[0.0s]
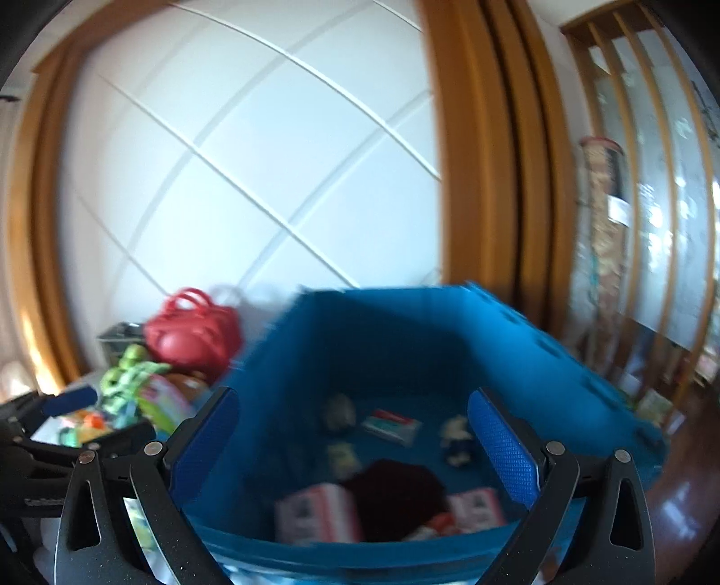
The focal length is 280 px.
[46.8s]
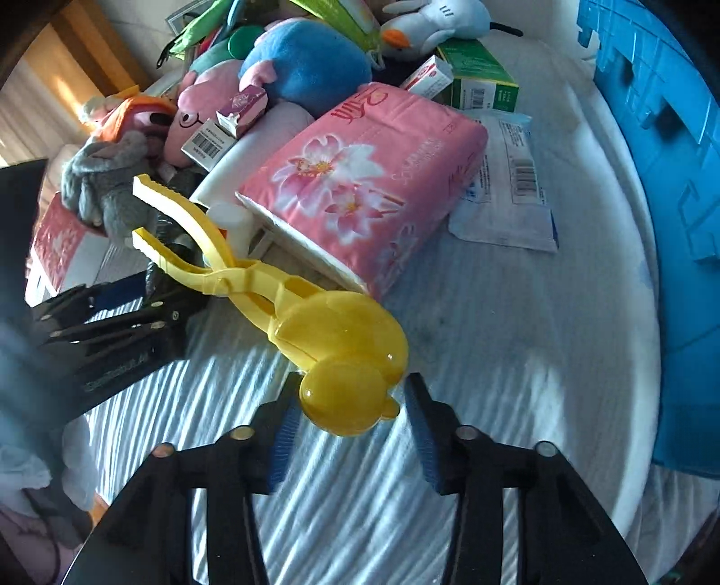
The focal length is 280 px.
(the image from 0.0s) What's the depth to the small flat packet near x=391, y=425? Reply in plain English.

Relative to the camera, the small flat packet near x=391, y=425 sits at a depth of 56.0 centimetres.

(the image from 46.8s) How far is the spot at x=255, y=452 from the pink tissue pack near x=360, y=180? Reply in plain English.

Measured point to point, the spot at x=255, y=452 and the pink tissue pack near x=360, y=180 are 10.8 centimetres apart.

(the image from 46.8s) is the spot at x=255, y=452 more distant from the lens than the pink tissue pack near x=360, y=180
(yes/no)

no

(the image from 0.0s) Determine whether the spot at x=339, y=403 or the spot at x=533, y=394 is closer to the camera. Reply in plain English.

Depth-wise, of the spot at x=339, y=403 and the spot at x=533, y=394, the nearer is the spot at x=533, y=394.

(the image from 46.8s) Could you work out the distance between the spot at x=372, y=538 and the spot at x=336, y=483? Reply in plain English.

The actual distance between the spot at x=372, y=538 and the spot at x=336, y=483 is close to 3.7 centimetres.

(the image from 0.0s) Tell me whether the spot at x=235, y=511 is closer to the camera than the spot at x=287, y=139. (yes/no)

yes

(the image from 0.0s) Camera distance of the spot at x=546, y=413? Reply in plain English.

The camera depth at the spot at x=546, y=413 is 26.7 centimetres.

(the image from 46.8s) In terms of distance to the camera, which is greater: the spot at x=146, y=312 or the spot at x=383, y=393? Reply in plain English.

Between the spot at x=146, y=312 and the spot at x=383, y=393, the object deeper in the scene is the spot at x=146, y=312.

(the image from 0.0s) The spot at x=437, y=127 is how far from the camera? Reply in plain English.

The camera depth at the spot at x=437, y=127 is 62.0 centimetres.

